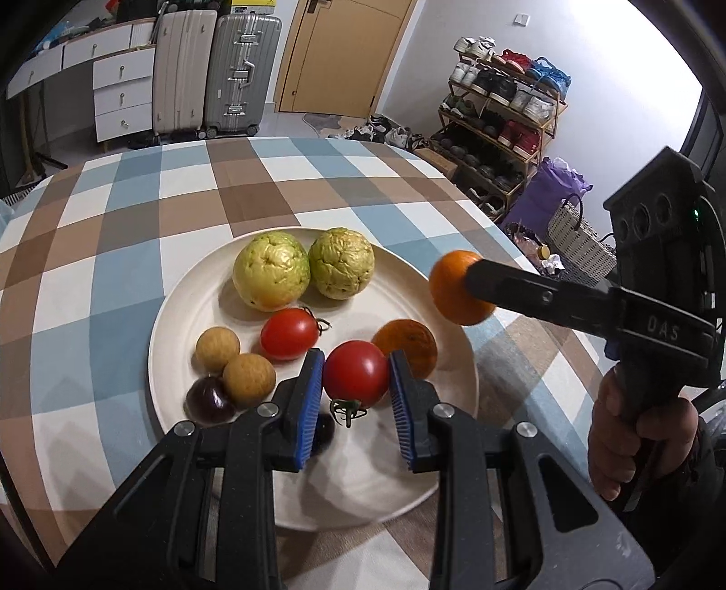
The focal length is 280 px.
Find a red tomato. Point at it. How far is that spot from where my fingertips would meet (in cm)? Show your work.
Where the fingertips would meet: at (356, 358), depth: about 13.1 cm
Red tomato: at (356, 369), depth: about 11.4 cm
Ahead = object depth - fingertip depth = 11.4 - 13.1 = -1.7 cm
Right of the fingertips: about 0.0 cm
Down from the fingertips: about 0.1 cm
Distance = sqrt(ahead^2 + right^2 + down^2) = sqrt((-1.7)^2 + 0.0^2 + 0.1^2) = 1.7 cm
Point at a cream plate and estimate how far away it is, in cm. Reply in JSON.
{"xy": [359, 482], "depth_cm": 14.0}
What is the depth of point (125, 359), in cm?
14.3
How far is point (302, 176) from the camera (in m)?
0.360
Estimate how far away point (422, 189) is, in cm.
44.5
